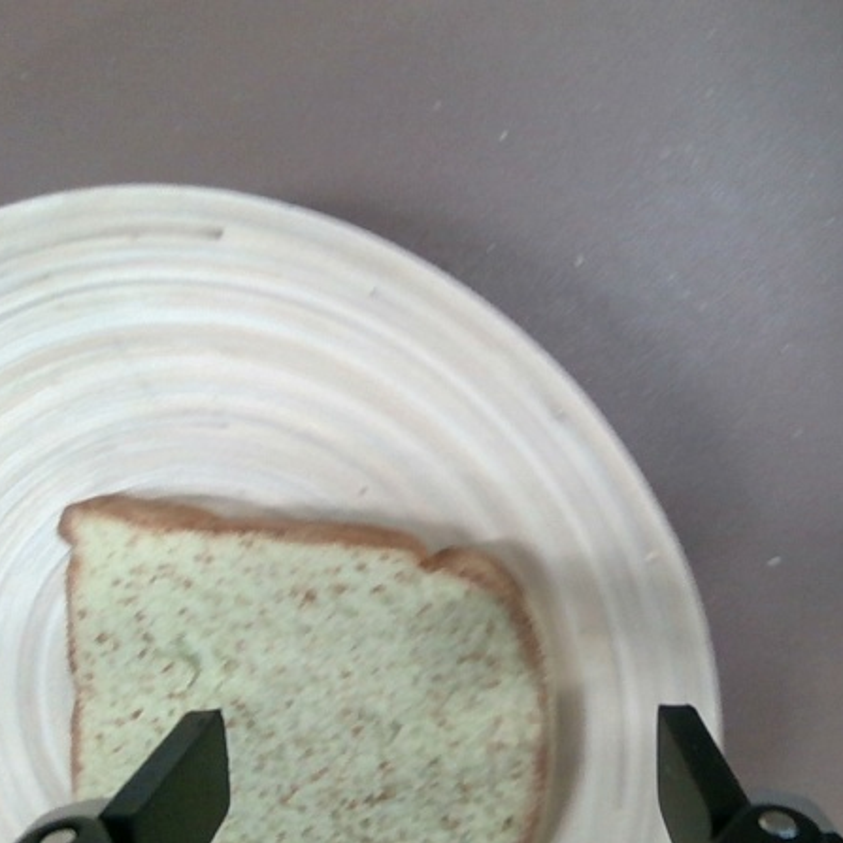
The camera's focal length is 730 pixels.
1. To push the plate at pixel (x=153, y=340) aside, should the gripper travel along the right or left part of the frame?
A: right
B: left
B
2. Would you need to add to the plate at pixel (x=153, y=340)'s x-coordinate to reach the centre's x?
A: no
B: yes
B
